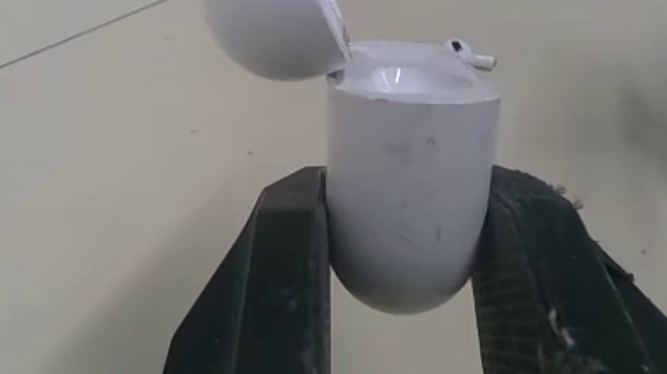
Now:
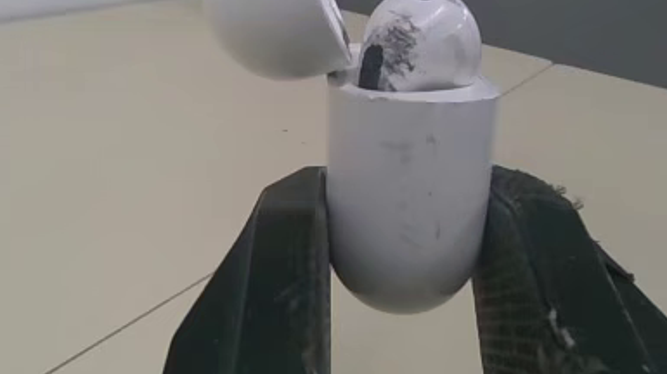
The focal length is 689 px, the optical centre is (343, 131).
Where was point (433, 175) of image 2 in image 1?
moved
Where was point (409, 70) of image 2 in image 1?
moved
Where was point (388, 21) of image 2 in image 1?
moved
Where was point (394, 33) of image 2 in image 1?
moved
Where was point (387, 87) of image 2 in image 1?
moved
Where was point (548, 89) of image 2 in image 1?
out of view
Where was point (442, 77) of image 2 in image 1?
moved
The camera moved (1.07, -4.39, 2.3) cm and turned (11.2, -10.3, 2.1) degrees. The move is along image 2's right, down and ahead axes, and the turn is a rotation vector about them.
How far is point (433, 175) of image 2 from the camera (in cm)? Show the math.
Match in image 1: it moved, so can't triangulate
Depth ~ 7.6 cm
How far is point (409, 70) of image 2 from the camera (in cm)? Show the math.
Match in image 1: it moved, so can't triangulate
Depth ~ 7.6 cm
